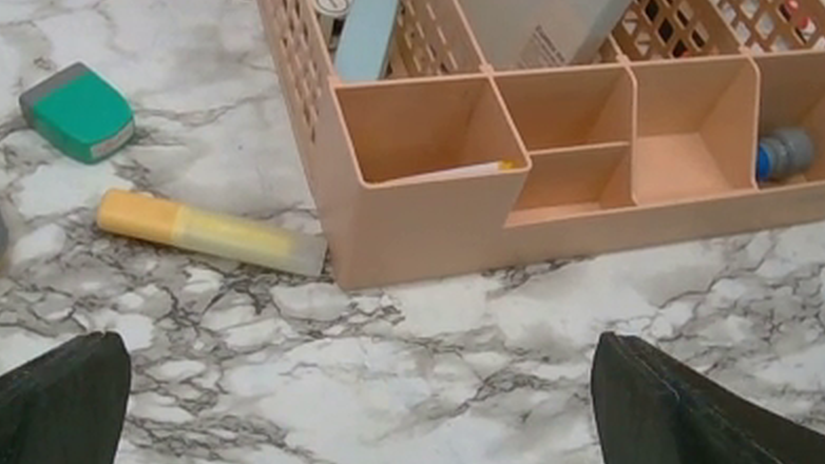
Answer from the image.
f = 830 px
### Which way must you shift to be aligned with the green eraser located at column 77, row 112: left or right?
left

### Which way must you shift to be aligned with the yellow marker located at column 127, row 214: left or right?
left

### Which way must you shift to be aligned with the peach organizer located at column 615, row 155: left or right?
right

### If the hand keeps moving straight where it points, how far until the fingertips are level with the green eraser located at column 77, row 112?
approx. 26.6 cm

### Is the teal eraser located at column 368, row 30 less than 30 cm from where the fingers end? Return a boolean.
false

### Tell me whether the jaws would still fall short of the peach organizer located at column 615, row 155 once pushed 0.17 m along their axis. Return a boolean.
true

